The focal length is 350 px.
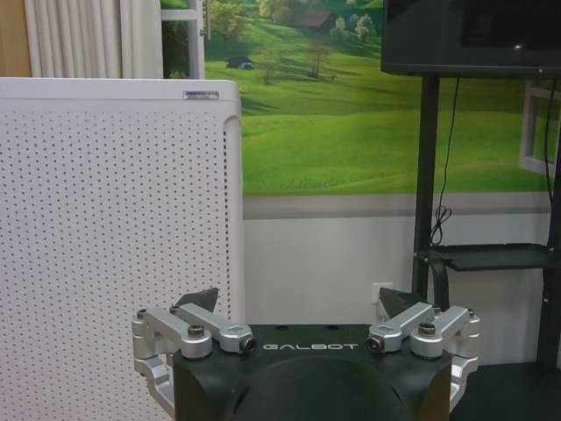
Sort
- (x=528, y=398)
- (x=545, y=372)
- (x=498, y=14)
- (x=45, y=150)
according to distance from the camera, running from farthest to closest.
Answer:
1. (x=545, y=372)
2. (x=528, y=398)
3. (x=498, y=14)
4. (x=45, y=150)

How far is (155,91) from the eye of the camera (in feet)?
2.265

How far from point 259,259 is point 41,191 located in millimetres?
752

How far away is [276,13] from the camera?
1175mm

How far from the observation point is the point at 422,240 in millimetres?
1173

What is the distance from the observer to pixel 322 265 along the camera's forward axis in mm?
1314

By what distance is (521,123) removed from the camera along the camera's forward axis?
1276 millimetres

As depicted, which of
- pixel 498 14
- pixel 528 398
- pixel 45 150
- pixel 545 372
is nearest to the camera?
pixel 45 150

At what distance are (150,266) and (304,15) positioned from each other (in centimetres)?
98.2

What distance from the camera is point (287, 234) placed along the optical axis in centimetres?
128.9

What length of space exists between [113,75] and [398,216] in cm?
106.9

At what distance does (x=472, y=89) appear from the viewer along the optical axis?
4.090ft

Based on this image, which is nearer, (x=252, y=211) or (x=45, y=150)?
(x=45, y=150)

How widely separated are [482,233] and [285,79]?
95.3 centimetres

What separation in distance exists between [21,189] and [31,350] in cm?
35.5

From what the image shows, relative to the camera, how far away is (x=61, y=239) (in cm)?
71.9

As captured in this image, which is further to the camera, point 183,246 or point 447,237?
point 447,237

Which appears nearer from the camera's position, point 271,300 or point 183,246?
point 183,246

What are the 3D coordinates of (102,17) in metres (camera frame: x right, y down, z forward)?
(-0.524, -0.583, 1.004)

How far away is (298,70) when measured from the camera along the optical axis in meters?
1.206

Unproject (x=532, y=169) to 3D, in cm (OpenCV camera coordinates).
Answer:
(96.0, -17.5, 130.5)

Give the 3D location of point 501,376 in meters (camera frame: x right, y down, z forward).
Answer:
(0.840, 0.614, 1.302)

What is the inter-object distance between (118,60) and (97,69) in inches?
2.66
